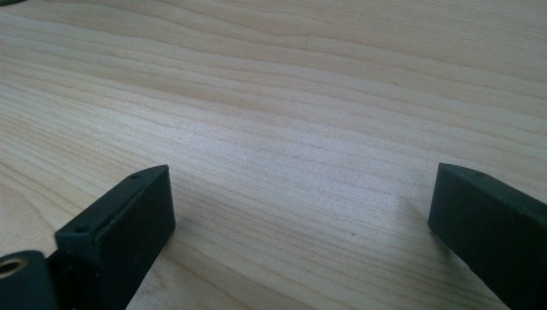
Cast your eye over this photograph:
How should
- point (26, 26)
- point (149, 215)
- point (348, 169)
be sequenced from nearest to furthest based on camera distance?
point (149, 215)
point (348, 169)
point (26, 26)

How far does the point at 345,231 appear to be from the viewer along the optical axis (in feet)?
0.285

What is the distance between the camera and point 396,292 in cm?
7.9

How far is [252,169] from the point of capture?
97 mm

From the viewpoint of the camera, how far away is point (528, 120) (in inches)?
4.21

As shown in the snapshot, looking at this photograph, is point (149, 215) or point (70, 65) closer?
point (149, 215)

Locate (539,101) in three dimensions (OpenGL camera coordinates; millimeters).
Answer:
(106, 21, -111)

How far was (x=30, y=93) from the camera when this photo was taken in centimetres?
11.4

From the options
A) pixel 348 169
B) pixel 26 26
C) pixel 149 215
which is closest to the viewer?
pixel 149 215

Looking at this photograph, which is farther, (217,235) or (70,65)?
(70,65)

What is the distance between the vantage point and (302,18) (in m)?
0.136

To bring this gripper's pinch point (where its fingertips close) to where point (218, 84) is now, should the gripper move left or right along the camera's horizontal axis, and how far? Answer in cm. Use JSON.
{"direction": "left", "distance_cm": 3.1}

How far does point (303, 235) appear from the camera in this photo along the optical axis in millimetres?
86

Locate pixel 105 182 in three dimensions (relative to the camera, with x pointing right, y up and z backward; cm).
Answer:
(-5.7, -0.9, -9.5)

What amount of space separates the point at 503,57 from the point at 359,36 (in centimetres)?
6.3

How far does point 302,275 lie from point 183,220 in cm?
4.0

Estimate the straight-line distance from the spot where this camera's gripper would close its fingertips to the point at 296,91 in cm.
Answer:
3.2

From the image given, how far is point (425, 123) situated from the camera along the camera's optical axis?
0.106 metres

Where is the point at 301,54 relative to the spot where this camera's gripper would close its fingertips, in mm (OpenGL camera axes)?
(4, 51, -11)

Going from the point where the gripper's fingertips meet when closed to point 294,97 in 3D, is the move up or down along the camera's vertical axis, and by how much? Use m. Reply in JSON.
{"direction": "up", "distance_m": 0.029}

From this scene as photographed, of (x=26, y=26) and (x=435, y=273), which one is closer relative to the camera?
(x=435, y=273)

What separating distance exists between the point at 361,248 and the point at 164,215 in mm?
58

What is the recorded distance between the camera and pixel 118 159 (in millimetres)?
99

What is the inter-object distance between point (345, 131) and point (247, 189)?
42mm

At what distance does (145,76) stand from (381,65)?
101 millimetres

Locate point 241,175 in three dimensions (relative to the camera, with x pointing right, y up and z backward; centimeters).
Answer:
(-1.1, -0.7, -9.6)

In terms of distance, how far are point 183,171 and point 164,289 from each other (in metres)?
0.037
